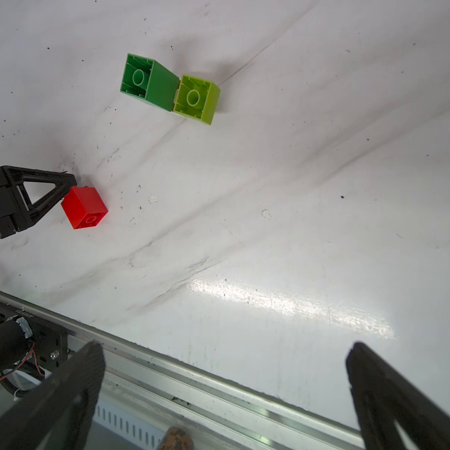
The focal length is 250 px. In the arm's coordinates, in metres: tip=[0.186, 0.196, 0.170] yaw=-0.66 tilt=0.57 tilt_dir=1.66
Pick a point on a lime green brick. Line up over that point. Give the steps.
Lime green brick: pixel (198, 94)
Spot straight below the gripper: (292, 263)
Error right in the image: about -0.078 m
Error up in the image: about 0.143 m
Image right, in the arm's axes = (cos(yaw), sin(yaw)) = (cos(-0.66), sin(-0.66)) = (0.790, -0.613)
Image up, in the arm's axes = (-sin(yaw), cos(yaw)) = (0.613, 0.790)
Move = error right * image right + error up * image up = -0.078 * (0.790, -0.613) + 0.143 * (0.613, 0.790) = (0.026, 0.161) m
Target = tip + move = (0.186, 0.196) + (0.026, 0.161) = (0.212, 0.357) m
Distance to move = sqrt(0.026^2 + 0.161^2) = 0.163 m
Lined up already (within 0.02 m)? 0.163 >= 0.02, so no
